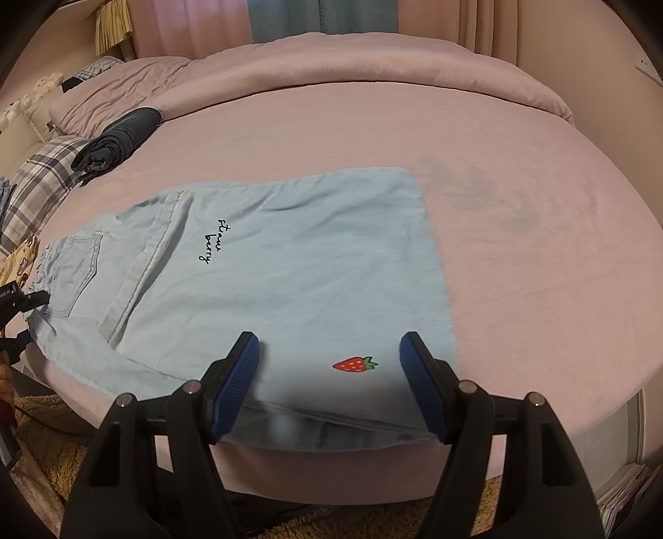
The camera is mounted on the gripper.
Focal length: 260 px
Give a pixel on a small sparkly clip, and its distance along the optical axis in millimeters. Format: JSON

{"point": null, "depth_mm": null}

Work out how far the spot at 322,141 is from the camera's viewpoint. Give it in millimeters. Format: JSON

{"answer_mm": 274}

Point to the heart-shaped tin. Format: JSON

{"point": null}

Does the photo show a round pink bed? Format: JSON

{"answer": true}

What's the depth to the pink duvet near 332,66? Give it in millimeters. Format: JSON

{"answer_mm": 435}

